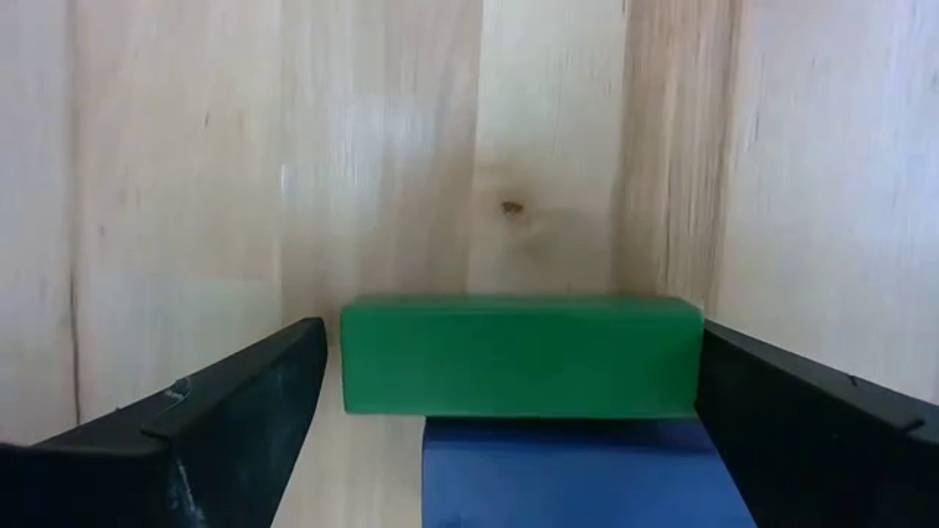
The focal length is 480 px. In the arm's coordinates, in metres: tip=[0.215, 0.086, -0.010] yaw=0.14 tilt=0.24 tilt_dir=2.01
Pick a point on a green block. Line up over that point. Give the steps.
Green block: at (520, 357)
Spot straight below the gripper: (512, 341)
Offset right in the picture ≈ 0.001 m
Offset up in the picture ≈ 0.002 m
Picture right, in the arm's axes = (cos(yaw), sin(yaw)) = (cos(0.14), sin(0.14)) = (0.990, 0.140)
Picture up, in the arm's axes = (-sin(yaw), cos(yaw)) = (-0.140, 0.990)
Move = offset right × picture right + offset up × picture up = 0.001 × (0.990, 0.140) + 0.002 × (-0.140, 0.990) = (0.001, 0.002) m
New position = tip + move = (0.215, 0.086) + (0.001, 0.002) = (0.216, 0.088) m
Length of the move = √(0.001² + 0.002²) = 0.002 m
Lined up already (within 0.02 m)? 0.002 < 0.02, so yes
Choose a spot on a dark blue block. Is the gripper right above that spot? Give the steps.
Dark blue block: at (577, 473)
Spot straight below the gripper: (512, 341)
Offset right in the picture ≈ 0.014 m
Offset up in the picture ≈ -0.024 m
Picture right, in the arm's axes = (cos(yaw), sin(yaw)) = (cos(0.14), sin(0.14)) = (0.990, 0.140)
Picture up, in the arm's axes = (-sin(yaw), cos(yaw)) = (-0.140, 0.990)
Move = offset right × picture right + offset up × picture up = 0.014 × (0.990, 0.140) + (-0.024) × (-0.140, 0.990) = (0.017, -0.022) m
New position = tip + move = (0.215, 0.086) + (0.017, -0.022) = (0.232, 0.064) m
Length of the move = √(0.017² + (-0.022)²) = 0.028 m
Lined up (within 0.02 m)? 0.028 ≥ 0.02, so no
